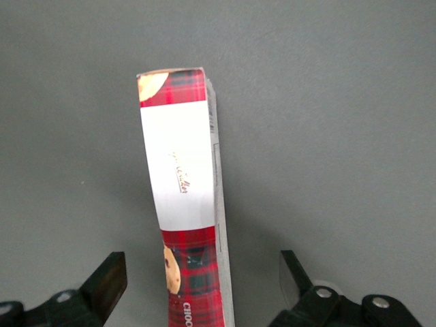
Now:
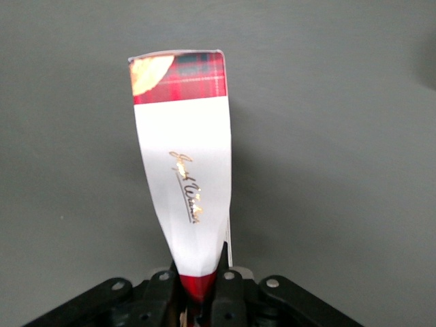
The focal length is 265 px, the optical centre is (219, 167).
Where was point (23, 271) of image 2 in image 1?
[30, 223]
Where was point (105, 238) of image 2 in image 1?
[116, 210]
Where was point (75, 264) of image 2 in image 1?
[80, 229]
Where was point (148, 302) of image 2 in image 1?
on the gripper
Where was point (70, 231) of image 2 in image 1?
[86, 196]
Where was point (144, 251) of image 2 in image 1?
[148, 231]
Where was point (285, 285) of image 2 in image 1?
on the gripper
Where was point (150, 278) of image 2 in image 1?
on the gripper
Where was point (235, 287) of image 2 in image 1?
on the gripper
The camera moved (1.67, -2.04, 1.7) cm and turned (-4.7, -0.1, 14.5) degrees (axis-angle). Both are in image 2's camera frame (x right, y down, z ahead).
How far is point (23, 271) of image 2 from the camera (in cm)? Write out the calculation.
Same point in image 1: (30, 223)
Lens distortion: small
Without the rotation = (30, 223) rotated by (4.7, 0.1, -14.5) degrees = (51, 245)
Shift in x = 51 - 23 = 28 px
Pixels from centre = 51 - 219 = -168 px
Depth = (focal length × move right - pixels from centre × move ahead) / shift = (265 × 1.67 - (-168) × 1.7) / 28 = (442.55 - (-285.6)) / 28 = 728.15 / 28 = 26.0 cm
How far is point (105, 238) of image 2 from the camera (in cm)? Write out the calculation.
Same point in image 1: (116, 210)
Lens distortion: small
Without the rotation = (116, 210) rotated by (4.7, 0.1, -14.5) degrees = (129, 212)
Shift in y = 212 - 238 = -26 px
Pixels from centre = 212 - 167 = 45 px
Depth = (focal length × move down - pixels from centre × move ahead) / shift = (265 × (-2.04) - 45 × 1.7) / (-26) = (-540.6 - 76.5) / (-26) = -617.1 / (-26) = 23.7 cm
